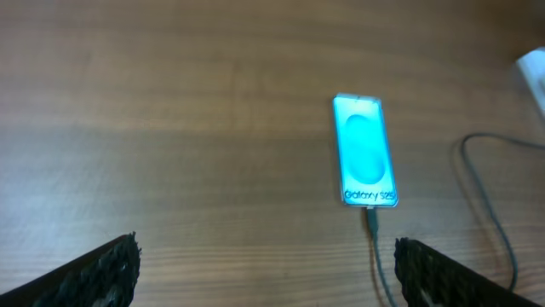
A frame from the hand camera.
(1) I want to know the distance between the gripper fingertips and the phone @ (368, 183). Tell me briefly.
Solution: Estimated at 26.0 cm.
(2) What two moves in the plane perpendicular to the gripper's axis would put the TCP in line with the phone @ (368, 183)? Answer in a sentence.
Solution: Go 11.4 cm right and 10.4 cm down.
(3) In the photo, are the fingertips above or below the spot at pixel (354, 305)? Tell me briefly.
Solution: The fingertips appear above the spot at pixel (354, 305) in the photo.
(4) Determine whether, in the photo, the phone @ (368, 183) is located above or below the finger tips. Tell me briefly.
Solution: The phone @ (368, 183) appears above the finger tips in the photo.
